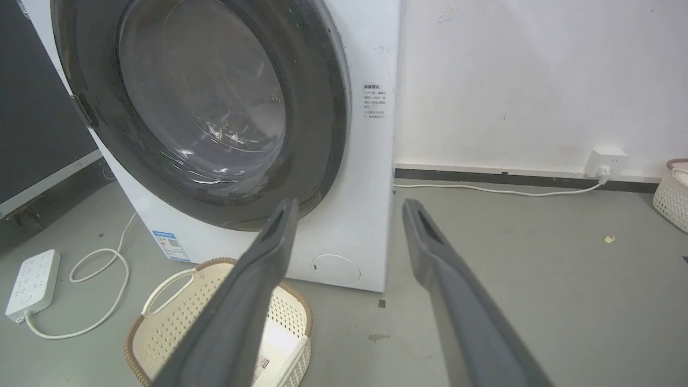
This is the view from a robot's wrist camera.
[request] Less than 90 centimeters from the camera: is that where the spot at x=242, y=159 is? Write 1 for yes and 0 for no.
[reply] 1
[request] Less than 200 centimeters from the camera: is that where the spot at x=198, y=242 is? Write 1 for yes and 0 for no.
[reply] 1
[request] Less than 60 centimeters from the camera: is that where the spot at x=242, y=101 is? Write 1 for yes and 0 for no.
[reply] 1
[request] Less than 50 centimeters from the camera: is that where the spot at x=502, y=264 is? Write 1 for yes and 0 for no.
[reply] 0
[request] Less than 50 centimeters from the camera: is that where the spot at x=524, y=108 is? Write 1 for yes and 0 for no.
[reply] 0
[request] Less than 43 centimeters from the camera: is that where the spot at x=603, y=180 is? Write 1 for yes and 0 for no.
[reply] 0
